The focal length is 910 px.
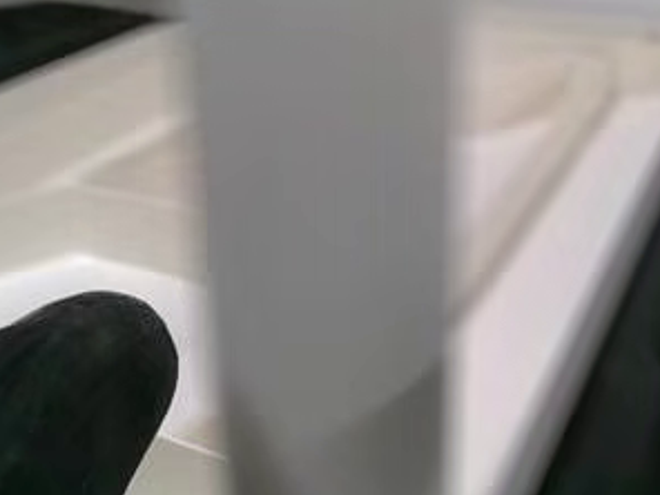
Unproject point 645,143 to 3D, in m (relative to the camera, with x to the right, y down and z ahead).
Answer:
(0.157, -0.052, 0.444)

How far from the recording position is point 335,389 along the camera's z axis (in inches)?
3.98

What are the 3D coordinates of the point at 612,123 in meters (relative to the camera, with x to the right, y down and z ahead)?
(0.151, -0.066, 0.479)

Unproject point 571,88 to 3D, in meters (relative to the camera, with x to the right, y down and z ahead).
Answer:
(0.139, -0.092, 0.516)

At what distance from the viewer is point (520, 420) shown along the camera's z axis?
25.2 centimetres

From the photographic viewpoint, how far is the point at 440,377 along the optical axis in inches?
4.00

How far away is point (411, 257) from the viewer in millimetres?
100

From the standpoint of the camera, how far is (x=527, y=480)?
24.2 cm

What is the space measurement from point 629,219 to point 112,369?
0.33 m

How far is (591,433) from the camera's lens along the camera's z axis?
269 mm

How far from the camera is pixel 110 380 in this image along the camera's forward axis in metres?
0.08

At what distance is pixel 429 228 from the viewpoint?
0.328 feet

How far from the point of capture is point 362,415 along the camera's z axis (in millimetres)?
101
